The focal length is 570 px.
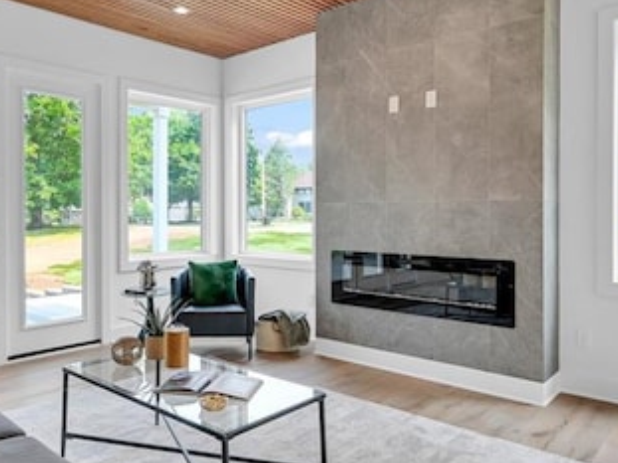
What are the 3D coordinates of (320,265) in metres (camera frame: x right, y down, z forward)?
(0.08, 0.29, 4.93)

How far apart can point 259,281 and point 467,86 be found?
2.88 meters

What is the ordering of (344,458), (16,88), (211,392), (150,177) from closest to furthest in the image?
(211,392) < (344,458) < (16,88) < (150,177)

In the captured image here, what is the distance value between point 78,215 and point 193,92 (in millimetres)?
1805

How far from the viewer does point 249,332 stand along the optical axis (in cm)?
469

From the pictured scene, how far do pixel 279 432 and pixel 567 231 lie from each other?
7.53 feet

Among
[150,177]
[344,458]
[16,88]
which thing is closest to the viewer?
[344,458]

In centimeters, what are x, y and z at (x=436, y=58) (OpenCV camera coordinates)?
(89, -124, 412)

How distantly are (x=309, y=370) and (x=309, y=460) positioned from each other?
5.26 ft

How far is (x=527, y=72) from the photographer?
3732 millimetres

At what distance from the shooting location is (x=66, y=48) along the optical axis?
15.3ft

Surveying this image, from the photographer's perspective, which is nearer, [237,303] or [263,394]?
[263,394]

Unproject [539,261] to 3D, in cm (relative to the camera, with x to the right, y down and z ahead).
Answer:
(144, 18, 377)

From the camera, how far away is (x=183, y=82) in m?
5.67

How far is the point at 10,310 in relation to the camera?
4.35 m

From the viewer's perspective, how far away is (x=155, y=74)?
17.7 feet

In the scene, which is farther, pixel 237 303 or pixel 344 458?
pixel 237 303

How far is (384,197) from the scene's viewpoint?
14.6ft

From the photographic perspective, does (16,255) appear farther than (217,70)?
No

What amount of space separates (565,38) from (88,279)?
13.6ft

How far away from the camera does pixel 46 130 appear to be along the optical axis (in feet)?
14.9

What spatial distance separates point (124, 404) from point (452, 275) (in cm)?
238

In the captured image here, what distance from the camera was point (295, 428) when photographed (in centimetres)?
317
